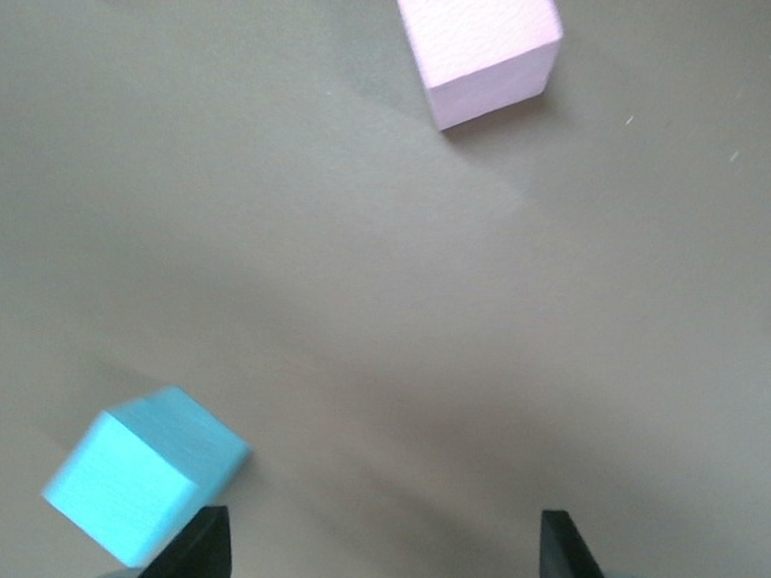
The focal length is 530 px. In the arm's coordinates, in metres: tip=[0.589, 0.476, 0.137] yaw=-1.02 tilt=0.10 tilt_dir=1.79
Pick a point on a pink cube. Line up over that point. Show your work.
Pink cube: pixel (478, 53)
Going straight down, the gripper lands at: (429, 410)
Offset right in the picture ≈ 0.028 m
Offset up in the picture ≈ 0.173 m
Picture right, in the arm's axes = (cos(yaw), sin(yaw)) = (cos(-1.02), sin(-1.02)) = (0.523, -0.852)
Picture up, in the arm's axes = (-sin(yaw), cos(yaw)) = (0.852, 0.523)
Move = offset right × picture right + offset up × picture up = 0.028 × (0.523, -0.852) + 0.173 × (0.852, 0.523) = (0.162, 0.067) m
New position = tip + move = (0.589, 0.476) + (0.162, 0.067) = (0.751, 0.543) m
Distance to move = √(0.162² + 0.067²) = 0.175 m
Lined up already (within 0.02 m)? 0.175 ≥ 0.02, so no
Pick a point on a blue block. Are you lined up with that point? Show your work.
Blue block: pixel (143, 472)
Going straight down, the gripper lands at: (429, 410)
Offset right in the picture ≈ -0.139 m
Offset up in the picture ≈ -0.019 m
Picture right, in the arm's axes = (cos(yaw), sin(yaw)) = (cos(-1.02), sin(-1.02)) = (0.523, -0.852)
Picture up, in the arm's axes = (-sin(yaw), cos(yaw)) = (0.852, 0.523)
Move = offset right × picture right + offset up × picture up = -0.139 × (0.523, -0.852) + (-0.019) × (0.852, 0.523) = (-0.089, 0.108) m
New position = tip + move = (0.589, 0.476) + (-0.089, 0.108) = (0.500, 0.584) m
Distance to move = √((-0.089)² + 0.108²) = 0.140 m
Lined up (within 0.02 m)? 0.140 ≥ 0.02, so no
